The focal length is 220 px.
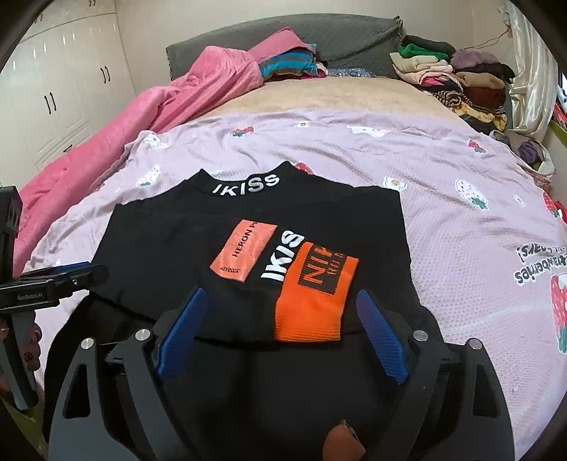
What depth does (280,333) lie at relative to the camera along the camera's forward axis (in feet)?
0.47

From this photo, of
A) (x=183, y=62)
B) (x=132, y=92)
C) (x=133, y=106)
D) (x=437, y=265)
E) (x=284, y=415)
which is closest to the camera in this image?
(x=284, y=415)

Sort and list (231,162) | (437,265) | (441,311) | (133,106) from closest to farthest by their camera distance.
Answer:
(441,311) → (437,265) → (231,162) → (133,106)

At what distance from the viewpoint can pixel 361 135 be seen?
0.39 meters

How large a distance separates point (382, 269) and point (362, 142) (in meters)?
0.28

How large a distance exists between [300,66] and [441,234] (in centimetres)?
147.9

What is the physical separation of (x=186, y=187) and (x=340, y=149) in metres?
0.26

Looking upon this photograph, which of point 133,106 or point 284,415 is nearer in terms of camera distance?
point 284,415

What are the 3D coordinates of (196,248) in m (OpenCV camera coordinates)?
(-0.086, 0.016, 0.208)

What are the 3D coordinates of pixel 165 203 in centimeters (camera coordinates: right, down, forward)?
(-16.7, -4.2, 28.0)

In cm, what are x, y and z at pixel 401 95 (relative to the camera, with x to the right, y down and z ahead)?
(56.3, -64.4, 75.7)

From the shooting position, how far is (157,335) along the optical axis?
2.72 inches

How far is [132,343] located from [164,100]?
41.18 inches

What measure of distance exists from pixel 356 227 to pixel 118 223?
326 mm

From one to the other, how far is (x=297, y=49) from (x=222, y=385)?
1.71m

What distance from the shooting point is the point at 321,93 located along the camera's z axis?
799 mm

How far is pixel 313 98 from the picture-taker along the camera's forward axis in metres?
0.73

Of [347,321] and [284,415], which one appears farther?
[347,321]

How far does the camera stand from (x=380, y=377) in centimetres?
11.7

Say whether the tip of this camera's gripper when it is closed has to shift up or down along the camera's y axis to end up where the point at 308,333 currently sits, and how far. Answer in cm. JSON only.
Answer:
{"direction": "down", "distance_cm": 3.3}

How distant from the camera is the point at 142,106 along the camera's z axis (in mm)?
598

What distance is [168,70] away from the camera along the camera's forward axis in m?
1.64

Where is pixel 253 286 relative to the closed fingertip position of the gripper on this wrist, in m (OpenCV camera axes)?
(-0.024, 0.007, 0.044)

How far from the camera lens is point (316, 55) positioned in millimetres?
1313

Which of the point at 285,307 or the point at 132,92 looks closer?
the point at 285,307

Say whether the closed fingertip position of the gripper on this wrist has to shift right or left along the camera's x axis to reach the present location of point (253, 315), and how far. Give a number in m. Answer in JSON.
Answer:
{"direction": "left", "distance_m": 0.022}

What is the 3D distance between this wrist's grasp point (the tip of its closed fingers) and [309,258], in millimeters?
60
